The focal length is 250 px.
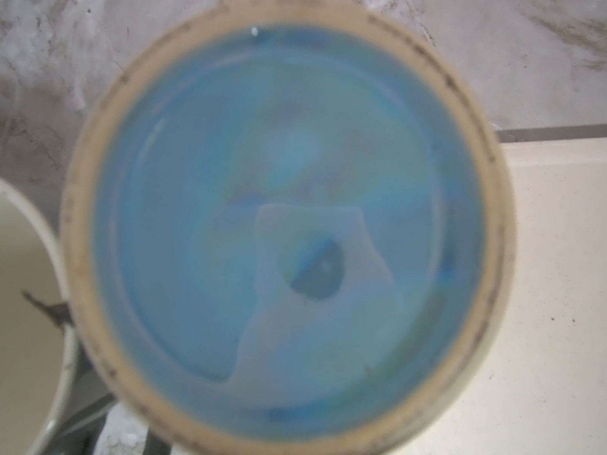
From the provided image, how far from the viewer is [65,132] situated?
17.3 cm

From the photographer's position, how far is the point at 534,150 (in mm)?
149

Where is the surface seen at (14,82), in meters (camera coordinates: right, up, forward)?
(-0.201, 0.095, 0.178)

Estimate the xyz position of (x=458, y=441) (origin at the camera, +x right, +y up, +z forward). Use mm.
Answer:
(88, -113, 141)

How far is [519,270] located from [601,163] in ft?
0.24

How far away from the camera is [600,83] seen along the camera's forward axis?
15.8 centimetres

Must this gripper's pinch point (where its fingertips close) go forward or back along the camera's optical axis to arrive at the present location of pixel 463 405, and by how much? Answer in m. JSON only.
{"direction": "forward", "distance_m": 0.050}

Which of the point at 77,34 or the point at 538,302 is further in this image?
the point at 77,34

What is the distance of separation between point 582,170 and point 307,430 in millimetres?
206

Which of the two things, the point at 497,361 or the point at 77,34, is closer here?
the point at 497,361

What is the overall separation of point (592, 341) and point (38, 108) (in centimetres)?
37.1

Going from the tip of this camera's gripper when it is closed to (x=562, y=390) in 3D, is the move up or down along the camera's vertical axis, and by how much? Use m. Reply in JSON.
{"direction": "down", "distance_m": 0.031}

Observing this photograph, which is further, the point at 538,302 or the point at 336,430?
the point at 538,302

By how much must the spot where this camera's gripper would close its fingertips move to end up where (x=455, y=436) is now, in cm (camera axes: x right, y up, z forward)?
(8.7, -5.7, 4.8)

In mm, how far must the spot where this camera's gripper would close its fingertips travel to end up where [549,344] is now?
149

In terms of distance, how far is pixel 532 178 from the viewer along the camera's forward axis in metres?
0.15

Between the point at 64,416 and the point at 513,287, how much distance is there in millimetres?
200

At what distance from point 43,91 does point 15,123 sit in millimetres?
28

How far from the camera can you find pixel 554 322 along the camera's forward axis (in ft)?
0.47

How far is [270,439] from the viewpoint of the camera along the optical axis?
0.03 metres

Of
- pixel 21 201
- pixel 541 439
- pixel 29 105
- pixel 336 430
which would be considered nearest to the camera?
pixel 336 430

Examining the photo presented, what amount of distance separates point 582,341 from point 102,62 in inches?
13.34

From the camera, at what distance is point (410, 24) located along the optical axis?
0.549ft

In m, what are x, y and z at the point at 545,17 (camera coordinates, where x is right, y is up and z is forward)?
(0.147, 0.120, 0.163)

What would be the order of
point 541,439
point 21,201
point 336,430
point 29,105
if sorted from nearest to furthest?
1. point 336,430
2. point 21,201
3. point 541,439
4. point 29,105

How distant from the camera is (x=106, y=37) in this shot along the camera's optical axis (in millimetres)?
178

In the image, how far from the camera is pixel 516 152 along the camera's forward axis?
151mm
